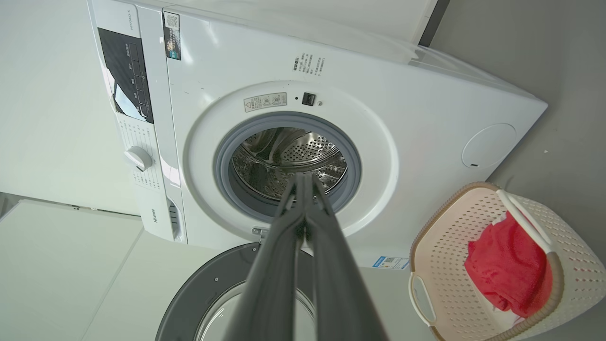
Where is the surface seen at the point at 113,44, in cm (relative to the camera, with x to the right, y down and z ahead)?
(-31.0, -20.4, 37.4)

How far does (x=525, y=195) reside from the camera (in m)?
0.483

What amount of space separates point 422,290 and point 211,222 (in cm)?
55.2

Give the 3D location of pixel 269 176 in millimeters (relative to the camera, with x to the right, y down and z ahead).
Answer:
(-127, 34, 941)

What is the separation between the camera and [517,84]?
535mm

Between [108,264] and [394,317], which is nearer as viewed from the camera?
[394,317]

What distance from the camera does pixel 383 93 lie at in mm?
415

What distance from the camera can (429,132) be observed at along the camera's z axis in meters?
0.466

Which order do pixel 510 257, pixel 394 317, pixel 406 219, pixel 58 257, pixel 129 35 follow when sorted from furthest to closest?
1. pixel 58 257
2. pixel 394 317
3. pixel 406 219
4. pixel 510 257
5. pixel 129 35

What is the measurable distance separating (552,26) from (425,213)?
503 mm

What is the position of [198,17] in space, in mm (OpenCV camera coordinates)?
(-153, -226, 343)

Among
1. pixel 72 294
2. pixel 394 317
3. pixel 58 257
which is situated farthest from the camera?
pixel 58 257

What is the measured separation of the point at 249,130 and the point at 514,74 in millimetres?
649

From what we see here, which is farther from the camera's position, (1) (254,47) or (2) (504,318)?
(2) (504,318)

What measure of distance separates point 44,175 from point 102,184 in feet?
1.194

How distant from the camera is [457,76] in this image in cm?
40.5

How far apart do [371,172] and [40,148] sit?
5.667 ft

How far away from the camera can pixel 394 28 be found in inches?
34.50

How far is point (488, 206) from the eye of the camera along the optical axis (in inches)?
19.08

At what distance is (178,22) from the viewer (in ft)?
1.139

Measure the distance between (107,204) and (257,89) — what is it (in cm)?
158.8

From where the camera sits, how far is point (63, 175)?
52.09 inches

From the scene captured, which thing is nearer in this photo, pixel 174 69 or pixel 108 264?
pixel 174 69
